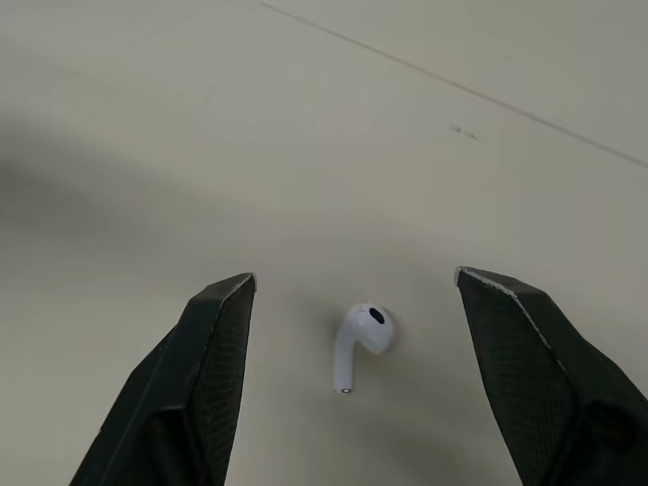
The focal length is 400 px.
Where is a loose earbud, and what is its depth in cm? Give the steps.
Pixel: (363, 335)
Edge pixels: (334, 368), (384, 310)
Size in pixels = √((384 − 334)² + (368 − 310)²) = 77 px
Physical size ≈ 2.6 cm
Distance = focal length × physical size ÷ size in pixels = 400 × 2.6 ÷ 77 = 13.5 cm
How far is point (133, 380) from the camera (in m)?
0.063
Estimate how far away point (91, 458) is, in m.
0.055
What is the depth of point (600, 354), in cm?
6.3
